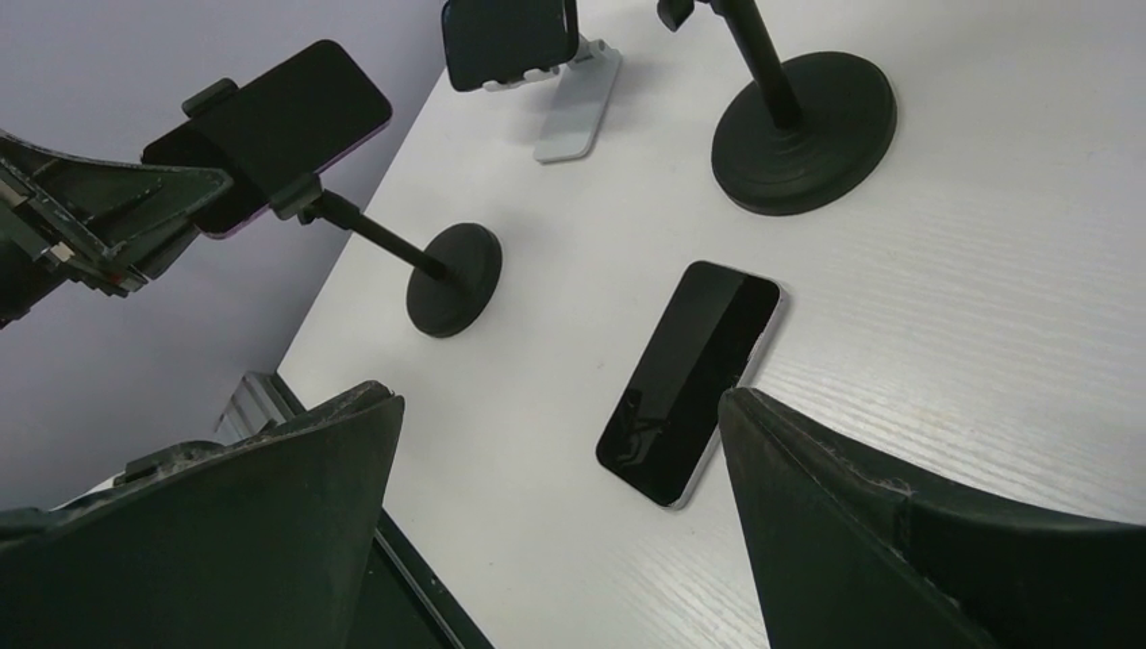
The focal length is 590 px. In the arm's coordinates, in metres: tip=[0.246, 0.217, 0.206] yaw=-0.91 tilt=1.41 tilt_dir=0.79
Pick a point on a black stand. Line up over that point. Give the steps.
Black stand: pixel (806, 129)
Where the gripper would land: (810, 508)
Gap right in the picture ≈ 0.044 m
Gap up in the picture ≈ 0.215 m
Picture right, in the arm's axes = (cos(yaw), sin(yaw)) = (cos(-0.91), sin(-0.91)) = (0.614, -0.790)
Picture up, in the arm's axes = (-sin(yaw), cos(yaw)) = (0.790, 0.614)
Move = gap right × picture right + gap up × picture up = 0.044 × (0.614, -0.790) + 0.215 × (0.790, 0.614) = (0.197, 0.097) m
New position = tip + move = (0.246, 0.217) + (0.197, 0.097) = (0.443, 0.314) m
Distance to move = √(0.197² + 0.097²) = 0.220 m
Lined up before moving (within 0.02 m)? 0.220 ≥ 0.02, so no
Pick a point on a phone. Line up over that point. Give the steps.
Phone: pixel (714, 331)
Where the gripper would land: (810, 508)
Gap right in the picture ≈ -0.035 m
Gap up in the picture ≈ 0.105 m
Picture right, in the arm's axes = (cos(yaw), sin(yaw)) = (cos(-0.91), sin(-0.91)) = (0.614, -0.790)
Picture up, in the arm's axes = (-sin(yaw), cos(yaw)) = (0.790, 0.614)
Move = gap right × picture right + gap up × picture up = -0.035 × (0.614, -0.790) + 0.105 × (0.790, 0.614) = (0.061, 0.092) m
New position = tip + move = (0.246, 0.217) + (0.061, 0.092) = (0.307, 0.309) m
Distance to move = √(0.061² + 0.092²) = 0.110 m
Lined up before moving (within 0.02 m)? 0.110 ≥ 0.02, so no
